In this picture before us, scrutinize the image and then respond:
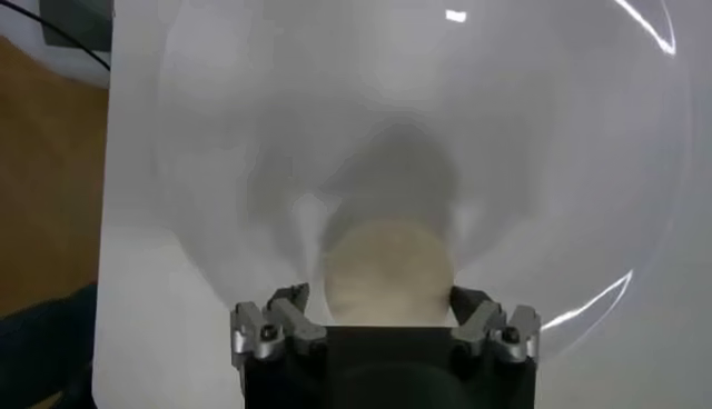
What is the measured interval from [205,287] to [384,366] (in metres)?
0.16

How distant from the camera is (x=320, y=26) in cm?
22.6

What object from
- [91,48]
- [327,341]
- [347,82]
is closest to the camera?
[327,341]

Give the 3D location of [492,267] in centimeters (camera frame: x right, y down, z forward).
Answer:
(8.8, 3.9, 24.4)

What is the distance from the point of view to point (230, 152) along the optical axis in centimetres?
23.0

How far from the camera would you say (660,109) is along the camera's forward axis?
0.23 meters

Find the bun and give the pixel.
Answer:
(388, 273)

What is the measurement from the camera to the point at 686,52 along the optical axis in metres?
0.24

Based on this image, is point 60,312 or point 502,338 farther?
point 60,312

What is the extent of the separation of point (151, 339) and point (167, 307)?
0.084 feet

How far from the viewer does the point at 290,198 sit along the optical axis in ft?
0.78

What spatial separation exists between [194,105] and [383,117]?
0.378 feet

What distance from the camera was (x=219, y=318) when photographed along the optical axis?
24.8 cm

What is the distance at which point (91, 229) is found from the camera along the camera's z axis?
3.338 feet

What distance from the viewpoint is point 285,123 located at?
232 millimetres

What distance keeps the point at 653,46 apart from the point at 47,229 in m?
1.33

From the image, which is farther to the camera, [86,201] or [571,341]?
[86,201]

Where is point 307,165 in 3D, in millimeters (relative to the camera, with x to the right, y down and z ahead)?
(-34, -28, 236)
